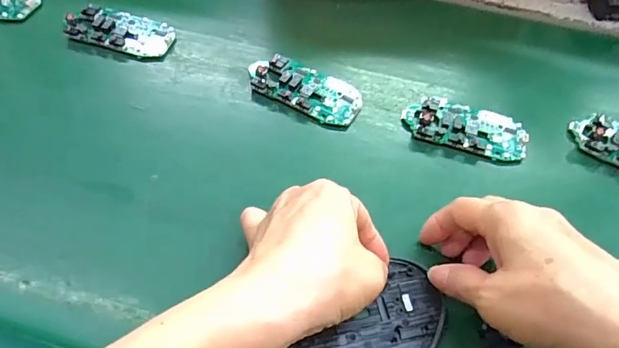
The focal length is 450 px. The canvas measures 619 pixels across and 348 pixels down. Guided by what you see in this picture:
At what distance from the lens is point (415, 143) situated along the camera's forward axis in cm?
36.9

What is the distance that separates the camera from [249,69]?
15.26 inches

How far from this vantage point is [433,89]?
0.394 meters

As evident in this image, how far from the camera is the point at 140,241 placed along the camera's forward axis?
30.7 cm

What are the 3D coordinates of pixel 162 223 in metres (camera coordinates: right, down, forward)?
(-0.103, 0.035, 0.318)

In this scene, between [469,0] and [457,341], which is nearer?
[457,341]

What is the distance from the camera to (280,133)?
0.369 m

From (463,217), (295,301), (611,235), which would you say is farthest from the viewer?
(611,235)

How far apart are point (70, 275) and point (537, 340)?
266mm

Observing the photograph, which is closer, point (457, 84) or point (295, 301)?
point (295, 301)

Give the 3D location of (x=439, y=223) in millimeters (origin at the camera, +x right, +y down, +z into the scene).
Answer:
(84, 32, 293)

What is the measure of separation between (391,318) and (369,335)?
0.018 m

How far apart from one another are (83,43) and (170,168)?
145mm

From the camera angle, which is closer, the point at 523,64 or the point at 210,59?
the point at 210,59

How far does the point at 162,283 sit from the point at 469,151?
0.804 ft

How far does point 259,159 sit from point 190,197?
0.061 meters

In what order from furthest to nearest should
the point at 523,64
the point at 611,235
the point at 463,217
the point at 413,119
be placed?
1. the point at 523,64
2. the point at 611,235
3. the point at 413,119
4. the point at 463,217

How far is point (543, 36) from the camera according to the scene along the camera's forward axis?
0.504 meters

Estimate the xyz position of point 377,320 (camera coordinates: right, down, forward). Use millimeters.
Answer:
(42, 91, 281)

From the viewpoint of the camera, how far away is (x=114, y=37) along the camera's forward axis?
0.391 metres

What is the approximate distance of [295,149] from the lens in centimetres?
36.2

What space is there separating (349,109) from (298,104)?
43mm

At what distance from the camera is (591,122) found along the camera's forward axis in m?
0.378
